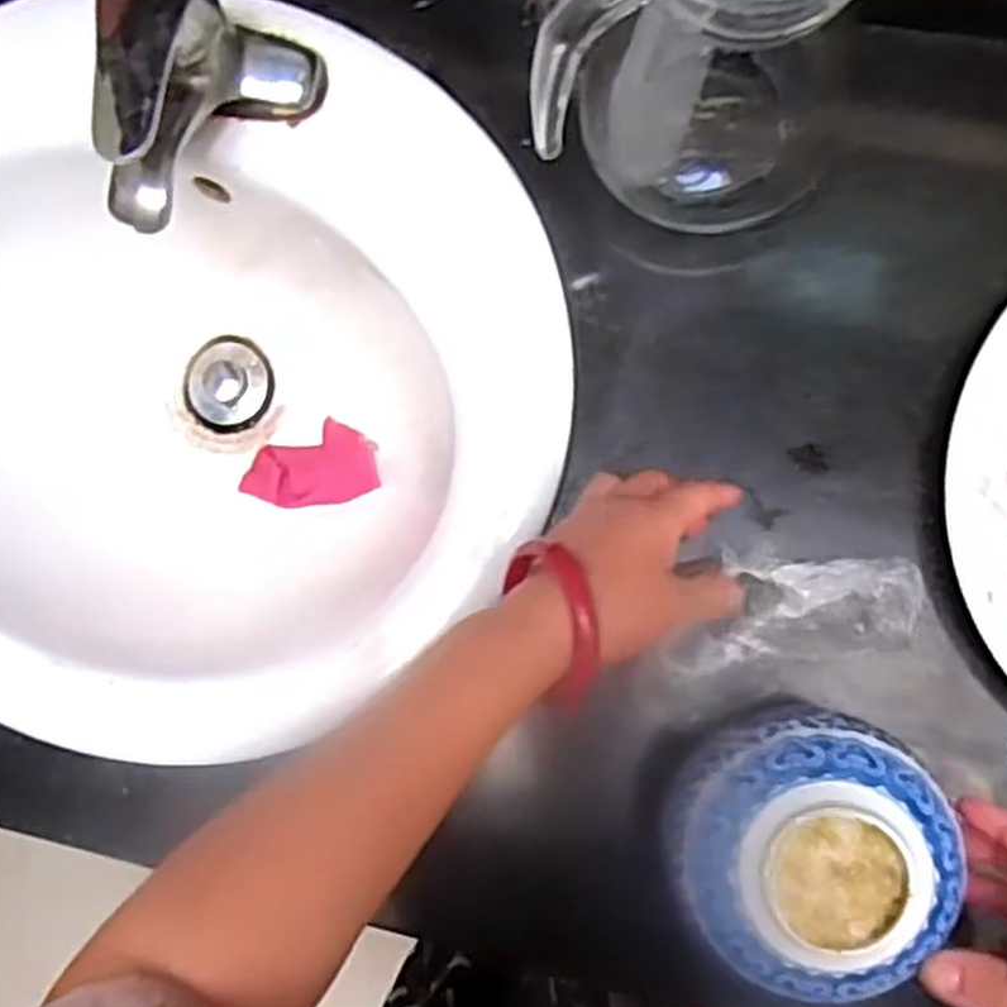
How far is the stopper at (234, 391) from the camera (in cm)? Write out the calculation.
Edge pixels: (228, 334), (228, 435)
Actual span ~ 7.2 cm
Apparent span = 435 - 334 = 101 px
Focal length ~ 970 px
Depth = focal length * actual span / apparent span = 970 * 7.2 / 101 = 69.1 cm
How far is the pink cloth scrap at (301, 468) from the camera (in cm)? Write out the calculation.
Edge pixels: (251, 496), (374, 443)
Actual span ~ 9.2 cm
Apparent span = sqrt((374 - 251)**2 + (496 - 443)**2) = 134 px
Depth = focal length * actual span / apparent span = 970 * 9.2 / 134 = 66.6 cm
